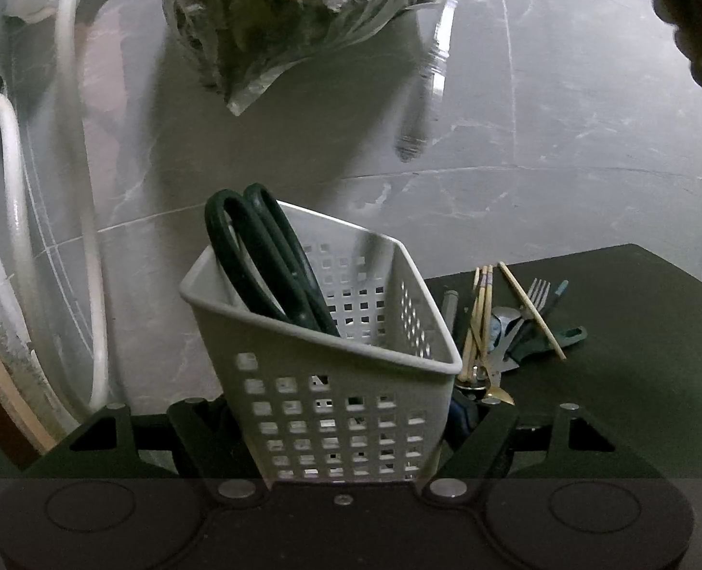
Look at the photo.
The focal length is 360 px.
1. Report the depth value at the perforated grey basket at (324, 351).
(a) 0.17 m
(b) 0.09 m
b
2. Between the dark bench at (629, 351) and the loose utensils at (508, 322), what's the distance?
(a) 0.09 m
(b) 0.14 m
b
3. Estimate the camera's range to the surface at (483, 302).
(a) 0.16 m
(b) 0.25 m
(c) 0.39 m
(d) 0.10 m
c
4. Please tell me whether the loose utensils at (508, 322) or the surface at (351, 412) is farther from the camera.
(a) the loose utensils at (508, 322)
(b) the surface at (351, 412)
a
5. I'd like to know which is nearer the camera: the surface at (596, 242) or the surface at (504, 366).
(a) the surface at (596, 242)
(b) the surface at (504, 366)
b
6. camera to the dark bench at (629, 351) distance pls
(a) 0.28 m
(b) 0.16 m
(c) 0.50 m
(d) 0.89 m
a
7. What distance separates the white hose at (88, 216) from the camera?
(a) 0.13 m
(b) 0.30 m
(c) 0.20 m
b
